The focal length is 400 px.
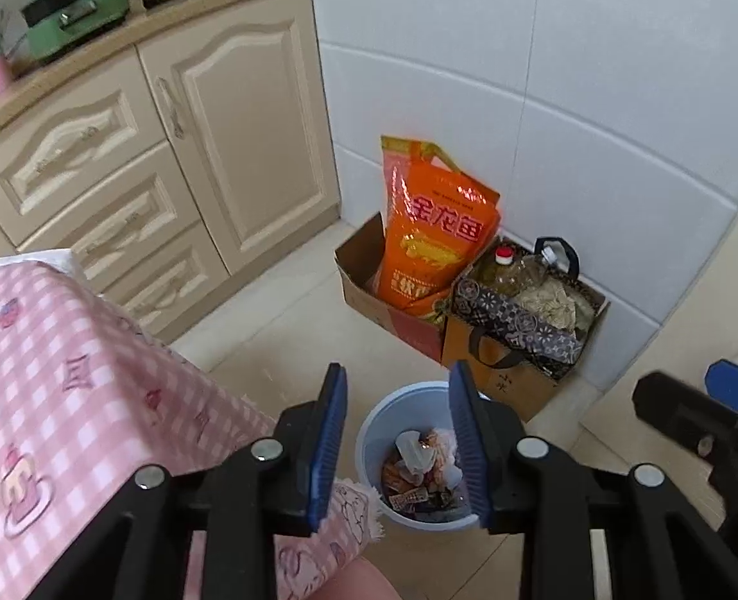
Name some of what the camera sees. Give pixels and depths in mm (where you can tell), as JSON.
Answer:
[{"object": "patterned bag", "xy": [519, 321], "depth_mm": 657}, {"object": "pink checked cloth", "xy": [38, 391]}, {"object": "light blue trash bin", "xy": [375, 427], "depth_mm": 635}, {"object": "orange bag", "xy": [432, 237], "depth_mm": 821}]

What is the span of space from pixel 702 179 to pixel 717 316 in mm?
197

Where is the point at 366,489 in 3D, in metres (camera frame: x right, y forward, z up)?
(-0.006, 0.463, -0.242)

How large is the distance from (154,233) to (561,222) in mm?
859

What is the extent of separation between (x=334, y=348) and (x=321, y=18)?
80.9cm

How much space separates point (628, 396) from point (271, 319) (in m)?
0.891

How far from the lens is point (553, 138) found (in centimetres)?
55.5

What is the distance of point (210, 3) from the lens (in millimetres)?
566

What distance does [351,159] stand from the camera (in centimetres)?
102.1

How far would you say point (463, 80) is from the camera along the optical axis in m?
0.606

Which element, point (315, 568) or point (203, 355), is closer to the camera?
point (315, 568)

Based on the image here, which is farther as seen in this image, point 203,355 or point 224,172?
point 203,355

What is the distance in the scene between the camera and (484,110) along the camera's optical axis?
0.621 meters

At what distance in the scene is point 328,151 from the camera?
1.048 m

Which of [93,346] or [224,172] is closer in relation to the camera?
[93,346]

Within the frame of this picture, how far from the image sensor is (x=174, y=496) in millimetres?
68

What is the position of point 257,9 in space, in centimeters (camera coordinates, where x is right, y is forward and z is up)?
(-24.9, 64.2, 60.3)

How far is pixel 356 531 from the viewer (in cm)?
34.3
